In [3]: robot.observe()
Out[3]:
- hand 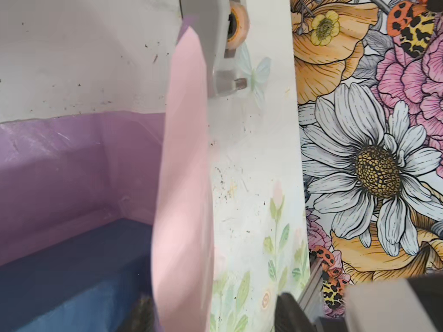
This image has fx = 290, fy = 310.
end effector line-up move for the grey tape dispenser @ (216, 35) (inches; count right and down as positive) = [0.2, -2.1]
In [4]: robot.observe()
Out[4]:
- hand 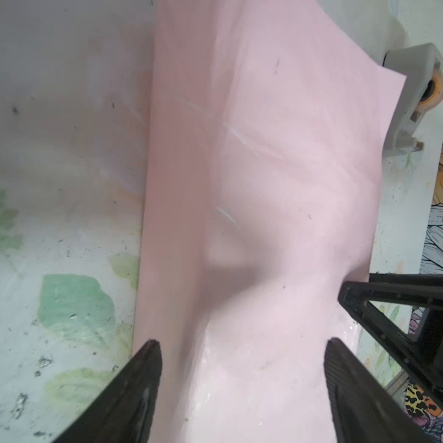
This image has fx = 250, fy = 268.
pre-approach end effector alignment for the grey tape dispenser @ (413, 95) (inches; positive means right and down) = [7.9, -2.8]
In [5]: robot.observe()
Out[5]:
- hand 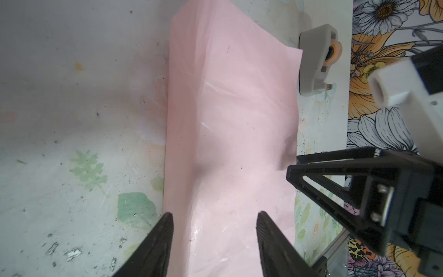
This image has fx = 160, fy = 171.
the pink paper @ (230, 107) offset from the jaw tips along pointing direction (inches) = 2.1
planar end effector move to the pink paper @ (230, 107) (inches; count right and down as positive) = [0.5, -2.0]
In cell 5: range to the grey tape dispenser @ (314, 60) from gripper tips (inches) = 13.2
